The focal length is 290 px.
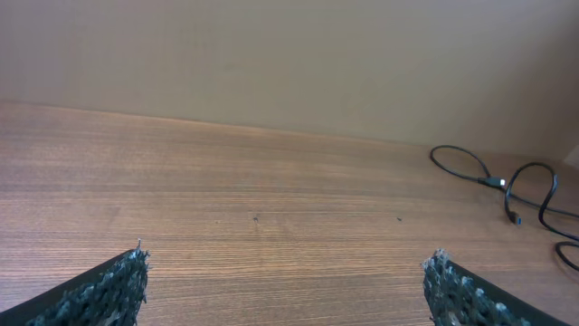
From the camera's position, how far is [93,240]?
29.6cm

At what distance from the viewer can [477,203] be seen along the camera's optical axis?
20.89 inches

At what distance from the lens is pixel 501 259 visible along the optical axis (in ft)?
1.324

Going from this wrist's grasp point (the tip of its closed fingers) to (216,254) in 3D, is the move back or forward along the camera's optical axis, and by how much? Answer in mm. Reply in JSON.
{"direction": "forward", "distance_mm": 217}

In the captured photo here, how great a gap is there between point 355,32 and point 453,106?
0.321 meters

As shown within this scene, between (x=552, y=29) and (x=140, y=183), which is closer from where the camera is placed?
(x=140, y=183)

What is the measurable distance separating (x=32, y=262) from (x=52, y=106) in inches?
15.10

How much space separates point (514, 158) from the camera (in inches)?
31.61

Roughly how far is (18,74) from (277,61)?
0.449 metres

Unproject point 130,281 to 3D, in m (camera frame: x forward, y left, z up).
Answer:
(0.085, 0.047, -0.035)

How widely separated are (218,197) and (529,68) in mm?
766

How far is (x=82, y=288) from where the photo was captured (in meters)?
0.066

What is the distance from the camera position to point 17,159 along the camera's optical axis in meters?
0.382

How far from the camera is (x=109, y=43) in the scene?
0.500m

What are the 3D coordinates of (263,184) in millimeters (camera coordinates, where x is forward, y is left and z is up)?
(448, 40, -32)

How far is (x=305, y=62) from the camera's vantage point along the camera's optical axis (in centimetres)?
58.3

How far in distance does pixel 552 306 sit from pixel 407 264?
0.575 feet

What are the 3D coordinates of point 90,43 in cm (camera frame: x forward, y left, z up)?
(49.4, 33.9, 20.5)

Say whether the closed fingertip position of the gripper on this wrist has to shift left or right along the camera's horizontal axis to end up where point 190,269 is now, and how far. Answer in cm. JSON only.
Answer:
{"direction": "left", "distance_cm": 9.8}

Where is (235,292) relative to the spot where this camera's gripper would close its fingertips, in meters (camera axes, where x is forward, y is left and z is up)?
(0.183, 0.051, -0.089)

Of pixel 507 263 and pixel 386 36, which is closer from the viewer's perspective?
pixel 507 263

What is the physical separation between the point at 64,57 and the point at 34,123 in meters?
0.124

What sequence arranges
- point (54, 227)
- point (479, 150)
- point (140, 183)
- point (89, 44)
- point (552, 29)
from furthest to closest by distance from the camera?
1. point (479, 150)
2. point (552, 29)
3. point (89, 44)
4. point (140, 183)
5. point (54, 227)

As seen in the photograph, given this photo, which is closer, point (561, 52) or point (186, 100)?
point (186, 100)

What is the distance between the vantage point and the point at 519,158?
0.814 metres

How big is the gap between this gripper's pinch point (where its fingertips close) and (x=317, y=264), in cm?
24.9

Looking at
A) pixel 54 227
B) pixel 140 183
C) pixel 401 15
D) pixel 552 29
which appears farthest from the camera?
pixel 552 29
